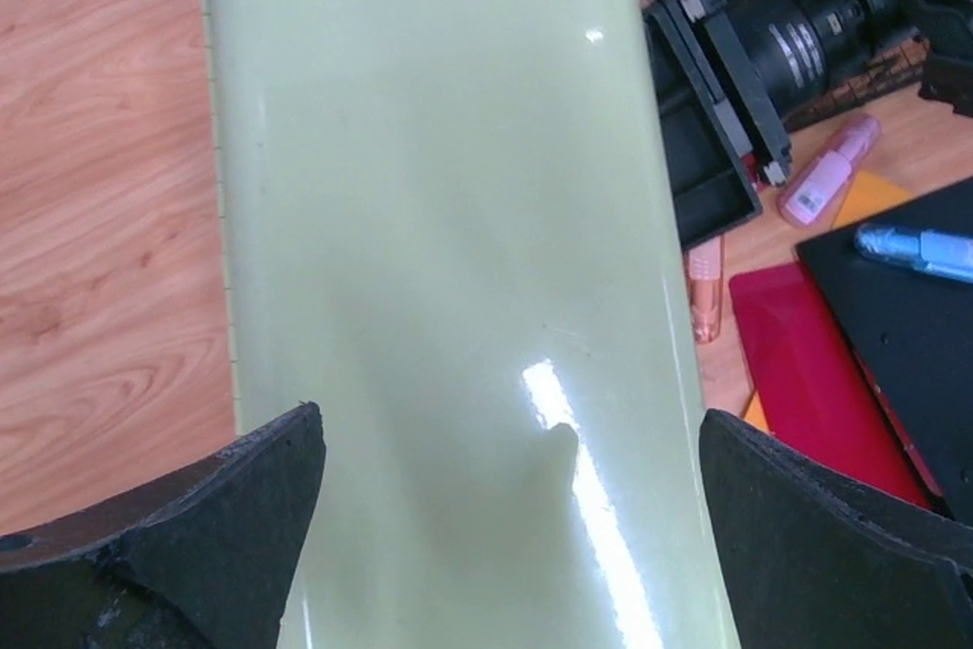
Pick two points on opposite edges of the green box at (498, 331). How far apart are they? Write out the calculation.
Real span ≈ 14.5 cm
Edges: (233, 361), (688, 311)
Apparent span = sqrt((688 - 233)^2 + (361 - 311)^2) = 458 px
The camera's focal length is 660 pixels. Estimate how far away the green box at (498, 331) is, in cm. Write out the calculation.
Distance = focal length * real span / apparent span = 660 * 14.5 / 458 = 20.9 cm
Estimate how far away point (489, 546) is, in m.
0.206
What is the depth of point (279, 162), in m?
0.205
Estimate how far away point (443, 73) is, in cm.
21.8
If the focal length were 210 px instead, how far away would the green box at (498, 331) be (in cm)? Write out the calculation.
Distance = focal length * real span / apparent span = 210 * 14.5 / 458 = 6.6 cm
